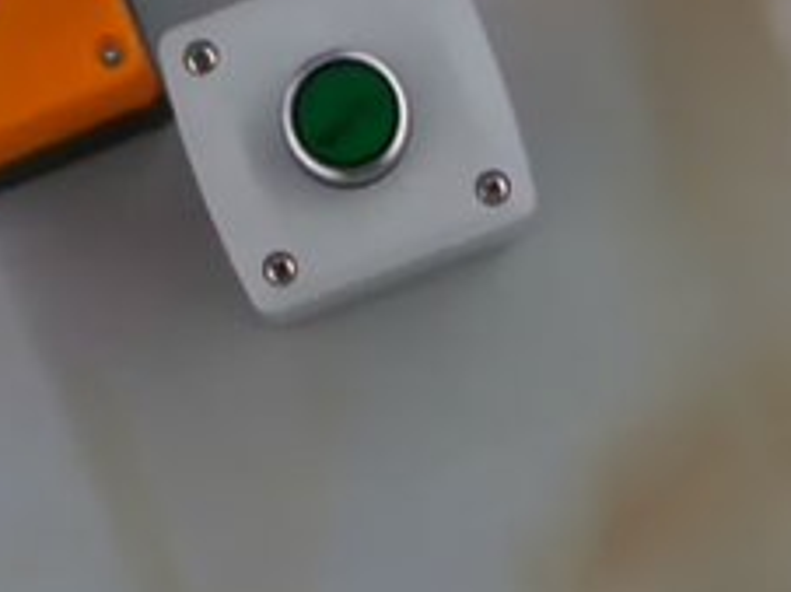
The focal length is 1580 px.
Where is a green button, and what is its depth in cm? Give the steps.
Position in the image: (344, 113)
Edges: (306, 75), (387, 157)
Span in the image = sqrt((387 - 306)^2 + (157 - 75)^2) = 115 px
Actual span: about 2.6 cm
Depth = focal length * actual span / span in the image = 1580 * 2.6 / 115 = 35.7 cm
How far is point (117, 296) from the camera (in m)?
0.445
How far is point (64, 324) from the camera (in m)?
0.446
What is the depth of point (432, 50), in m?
0.365
